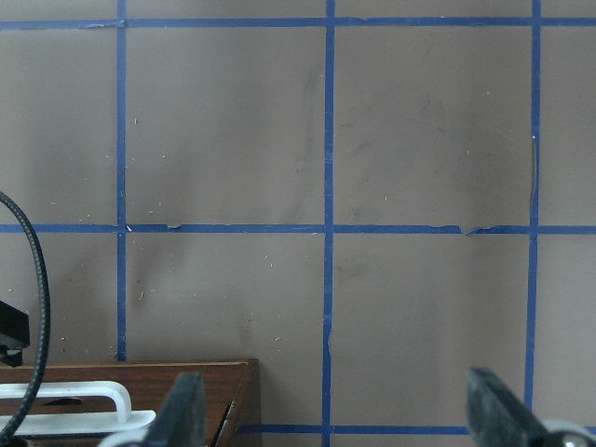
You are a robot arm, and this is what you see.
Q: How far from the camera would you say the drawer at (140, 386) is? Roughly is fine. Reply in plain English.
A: Around 461mm.
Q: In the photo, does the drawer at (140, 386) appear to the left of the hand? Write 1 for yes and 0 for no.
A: 1
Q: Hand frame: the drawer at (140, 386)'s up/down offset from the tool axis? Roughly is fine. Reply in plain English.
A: I'd say 145mm down.
